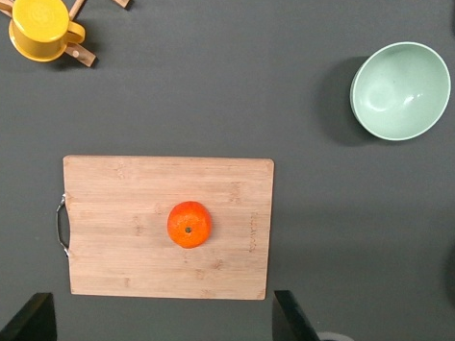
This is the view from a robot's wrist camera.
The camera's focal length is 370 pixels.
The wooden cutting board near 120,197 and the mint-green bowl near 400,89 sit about 46 cm from each other.
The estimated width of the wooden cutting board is 33 cm.
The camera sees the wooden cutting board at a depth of 60 cm.
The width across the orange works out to 6 cm.
